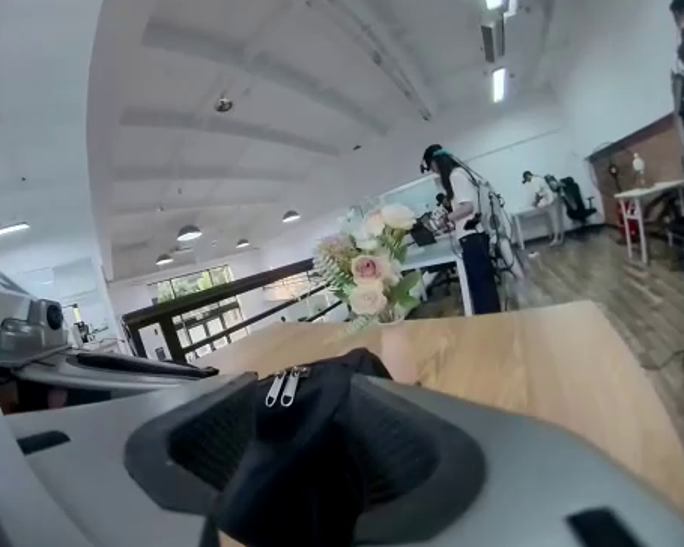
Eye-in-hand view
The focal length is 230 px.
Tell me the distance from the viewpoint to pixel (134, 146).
Somewhere near 2348 mm.

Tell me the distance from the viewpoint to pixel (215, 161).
Somewhere near 3888 mm.

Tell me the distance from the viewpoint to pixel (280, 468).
Somewhere near 122 mm.

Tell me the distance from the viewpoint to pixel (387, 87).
Somewhere near 3456 mm.

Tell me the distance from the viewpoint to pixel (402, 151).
Somewhere near 5351 mm.

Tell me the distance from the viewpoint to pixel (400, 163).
Somewhere near 5493 mm.

